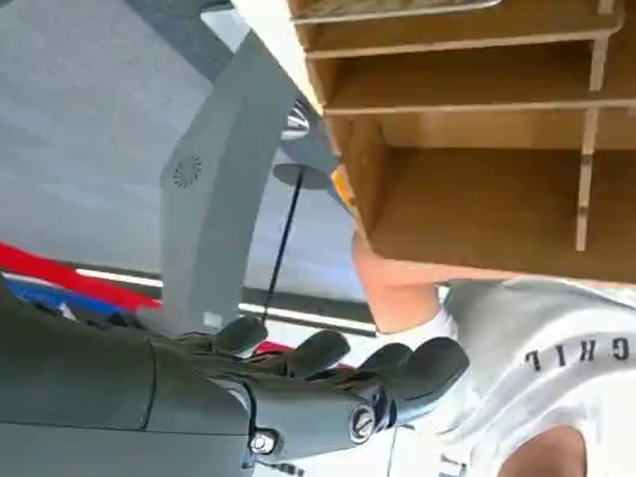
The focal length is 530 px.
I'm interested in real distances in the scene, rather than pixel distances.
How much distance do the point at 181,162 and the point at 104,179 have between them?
2356 mm

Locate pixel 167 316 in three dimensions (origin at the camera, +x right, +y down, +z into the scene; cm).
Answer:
(-34.9, 18.1, 120.9)

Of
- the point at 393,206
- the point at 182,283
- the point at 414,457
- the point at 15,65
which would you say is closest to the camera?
the point at 393,206

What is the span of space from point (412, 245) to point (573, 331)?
0.638 metres

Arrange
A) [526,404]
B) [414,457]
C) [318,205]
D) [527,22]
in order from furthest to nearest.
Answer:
[414,457] > [318,205] > [526,404] > [527,22]

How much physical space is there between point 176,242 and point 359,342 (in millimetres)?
4340

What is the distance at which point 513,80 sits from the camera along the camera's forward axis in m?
0.191

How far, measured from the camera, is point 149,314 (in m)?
1.234

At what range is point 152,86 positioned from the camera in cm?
207.9

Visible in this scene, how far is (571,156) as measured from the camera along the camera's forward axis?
0.813ft

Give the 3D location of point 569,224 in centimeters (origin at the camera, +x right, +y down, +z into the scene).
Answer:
(11.3, -0.6, 23.7)

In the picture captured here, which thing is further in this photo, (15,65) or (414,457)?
(414,457)

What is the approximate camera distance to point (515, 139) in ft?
0.835

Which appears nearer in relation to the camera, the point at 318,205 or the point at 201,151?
the point at 201,151

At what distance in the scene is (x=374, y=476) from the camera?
5.165m

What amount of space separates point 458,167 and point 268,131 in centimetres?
123.9

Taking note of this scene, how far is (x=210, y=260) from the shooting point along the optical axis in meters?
1.266

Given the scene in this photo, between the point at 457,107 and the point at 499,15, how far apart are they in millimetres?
35

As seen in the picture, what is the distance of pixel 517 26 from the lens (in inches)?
6.59

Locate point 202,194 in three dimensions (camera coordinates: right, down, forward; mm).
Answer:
(-284, -109, 1287)

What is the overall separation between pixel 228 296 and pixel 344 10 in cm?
122.0

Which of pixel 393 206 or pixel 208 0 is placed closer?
pixel 393 206

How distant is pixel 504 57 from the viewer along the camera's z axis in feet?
0.644
